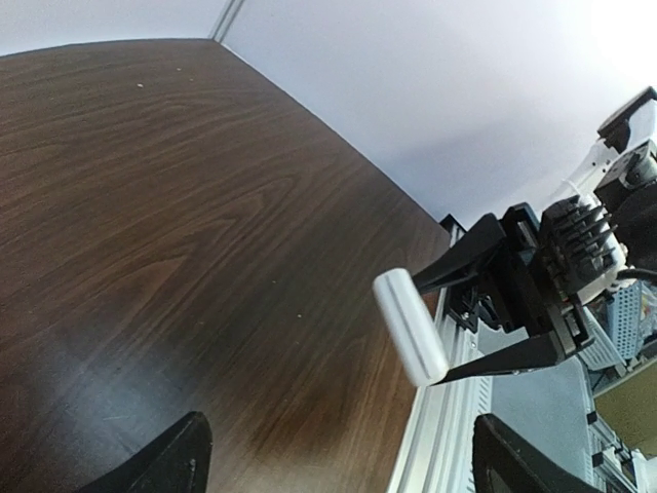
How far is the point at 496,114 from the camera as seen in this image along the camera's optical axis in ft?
1.959

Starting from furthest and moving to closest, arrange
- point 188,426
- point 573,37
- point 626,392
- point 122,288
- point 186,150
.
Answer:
point 626,392 > point 573,37 > point 186,150 > point 122,288 > point 188,426

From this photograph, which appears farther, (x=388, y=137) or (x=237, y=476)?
(x=388, y=137)

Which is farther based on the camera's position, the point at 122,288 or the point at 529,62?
the point at 529,62

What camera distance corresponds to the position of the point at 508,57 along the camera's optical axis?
1.759 ft

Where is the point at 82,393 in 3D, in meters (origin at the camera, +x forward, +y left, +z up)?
(0.172, 0.168, -0.090)

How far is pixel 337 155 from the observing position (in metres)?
0.607

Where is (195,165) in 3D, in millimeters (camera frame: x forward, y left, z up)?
(374, 167, 106)

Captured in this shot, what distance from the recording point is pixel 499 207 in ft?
2.241

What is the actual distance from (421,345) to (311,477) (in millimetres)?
174

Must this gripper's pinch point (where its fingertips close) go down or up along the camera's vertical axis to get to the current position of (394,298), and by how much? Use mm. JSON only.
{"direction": "up", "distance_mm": 35}

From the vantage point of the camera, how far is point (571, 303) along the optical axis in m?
0.170

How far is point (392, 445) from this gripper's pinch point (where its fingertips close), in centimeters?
24.2

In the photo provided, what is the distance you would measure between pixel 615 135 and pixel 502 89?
0.889 feet

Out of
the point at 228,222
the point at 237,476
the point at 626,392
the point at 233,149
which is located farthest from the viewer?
the point at 626,392

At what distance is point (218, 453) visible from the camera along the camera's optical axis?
0.673 feet

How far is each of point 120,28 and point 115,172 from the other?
40.9cm

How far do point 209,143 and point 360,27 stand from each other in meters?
0.435

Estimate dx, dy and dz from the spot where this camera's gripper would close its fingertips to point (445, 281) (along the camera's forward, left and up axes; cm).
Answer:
(12.9, -7.1, 3.6)

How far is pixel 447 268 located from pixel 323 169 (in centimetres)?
38.4

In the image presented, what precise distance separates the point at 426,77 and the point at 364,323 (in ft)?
1.681

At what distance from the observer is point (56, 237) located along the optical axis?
0.722 feet

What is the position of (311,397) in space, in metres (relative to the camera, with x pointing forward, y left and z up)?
(0.279, 0.022, -0.121)

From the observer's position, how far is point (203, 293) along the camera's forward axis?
28.2 centimetres

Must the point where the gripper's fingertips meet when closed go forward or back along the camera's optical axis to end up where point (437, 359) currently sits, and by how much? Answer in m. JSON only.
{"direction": "forward", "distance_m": 0.039}

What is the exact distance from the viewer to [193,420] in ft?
0.278

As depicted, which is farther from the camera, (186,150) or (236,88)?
(236,88)
